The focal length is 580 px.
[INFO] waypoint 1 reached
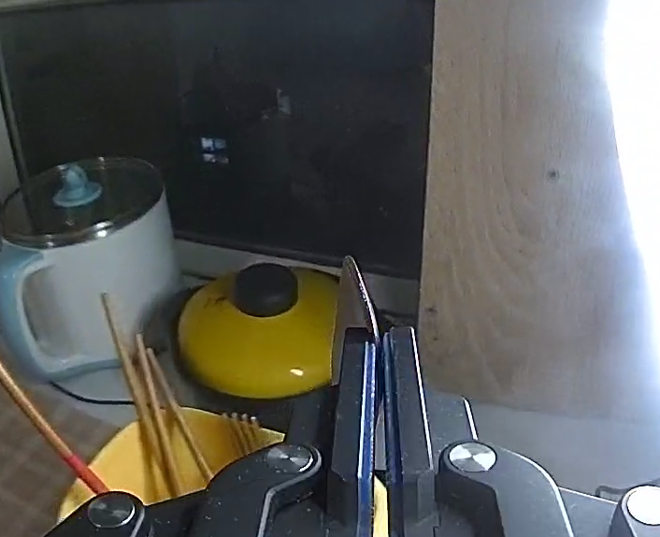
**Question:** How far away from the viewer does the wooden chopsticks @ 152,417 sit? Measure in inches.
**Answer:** 11.2

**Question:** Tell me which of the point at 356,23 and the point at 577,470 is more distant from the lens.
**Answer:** point at 356,23

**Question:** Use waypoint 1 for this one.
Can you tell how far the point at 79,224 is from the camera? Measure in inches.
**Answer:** 17.9

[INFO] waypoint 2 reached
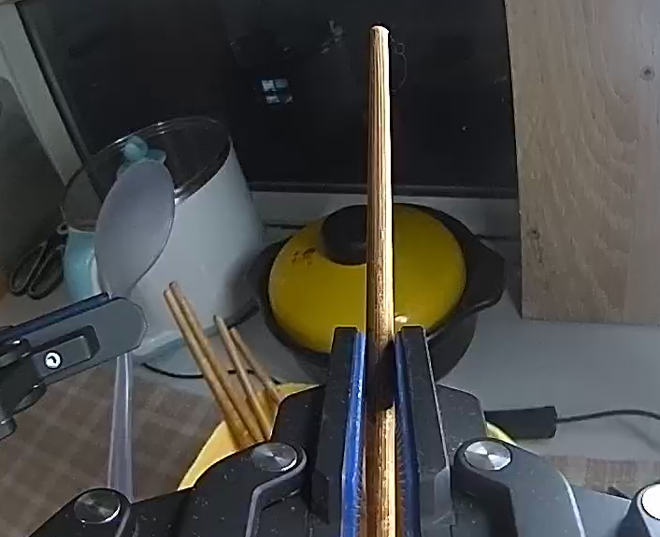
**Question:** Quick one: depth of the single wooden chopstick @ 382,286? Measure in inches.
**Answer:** 5.1

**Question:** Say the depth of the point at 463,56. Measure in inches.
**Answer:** 17.8

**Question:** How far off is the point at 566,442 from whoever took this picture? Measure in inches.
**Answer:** 14.0

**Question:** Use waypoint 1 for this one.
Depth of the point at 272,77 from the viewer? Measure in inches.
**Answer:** 20.5

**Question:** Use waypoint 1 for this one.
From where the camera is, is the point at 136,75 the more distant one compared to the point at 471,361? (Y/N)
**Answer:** Y

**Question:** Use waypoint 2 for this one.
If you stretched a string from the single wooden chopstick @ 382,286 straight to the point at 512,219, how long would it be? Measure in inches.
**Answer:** 16.6

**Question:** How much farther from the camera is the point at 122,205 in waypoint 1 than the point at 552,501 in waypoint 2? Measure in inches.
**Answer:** 16.0

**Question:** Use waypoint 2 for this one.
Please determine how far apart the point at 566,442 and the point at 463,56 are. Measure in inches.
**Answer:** 12.5

